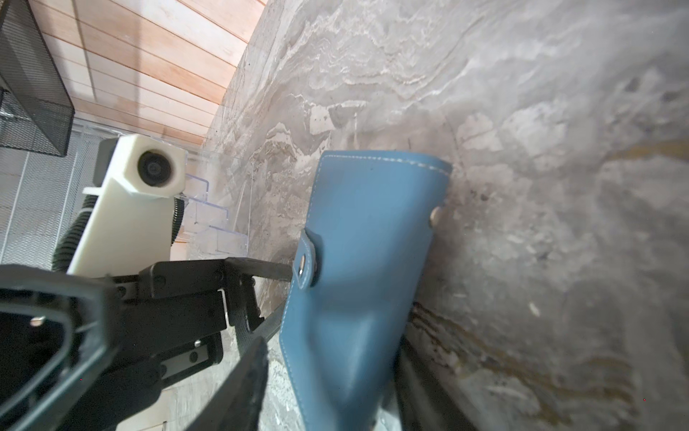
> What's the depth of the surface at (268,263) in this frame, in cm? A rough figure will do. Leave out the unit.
16
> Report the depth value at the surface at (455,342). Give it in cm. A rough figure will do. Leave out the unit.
8
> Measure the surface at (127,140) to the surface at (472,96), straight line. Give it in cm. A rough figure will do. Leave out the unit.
17
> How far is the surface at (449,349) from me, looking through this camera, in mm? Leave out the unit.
84
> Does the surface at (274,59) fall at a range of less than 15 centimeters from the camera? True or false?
false
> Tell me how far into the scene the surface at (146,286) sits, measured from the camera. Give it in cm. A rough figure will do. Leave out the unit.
14
